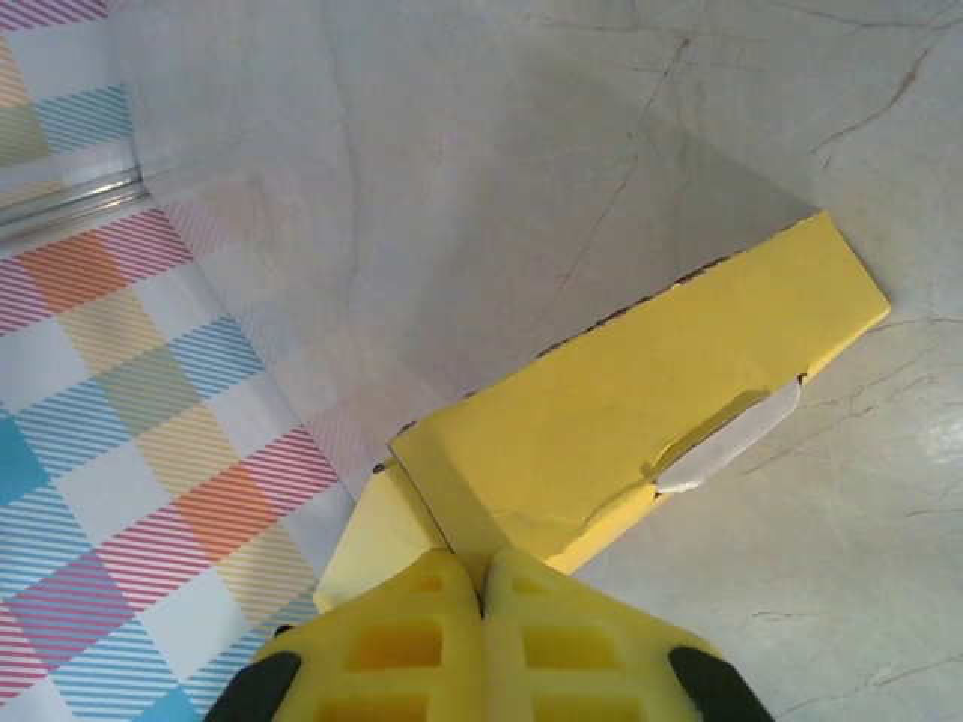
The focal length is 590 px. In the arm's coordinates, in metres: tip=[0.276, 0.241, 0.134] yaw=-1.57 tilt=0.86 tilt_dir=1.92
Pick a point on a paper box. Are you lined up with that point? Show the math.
Paper box: at (647, 391)
Going straight down, the gripper lands at: (534, 541)
Offset right in the image ≈ -0.003 m
Offset up in the image ≈ 0.010 m
Image right, in the arm's axes = (cos(yaw), sin(yaw)) = (cos(-1.57), sin(-1.57)) = (0.001, -1.000)
Image up, in the arm's axes = (-sin(yaw), cos(yaw)) = (1.000, 0.001)
Move = offset right × image right + offset up × image up = -0.003 × (0.001, -1.000) + 0.010 × (1.000, 0.001) = (0.010, 0.003) m
New position = tip + move = (0.276, 0.241) + (0.010, 0.003) = (0.286, 0.244) m
Distance to move = √(0.010² + 0.003²) = 0.010 m
Lined up (within 0.02 m)? 0.010 < 0.02, so yes
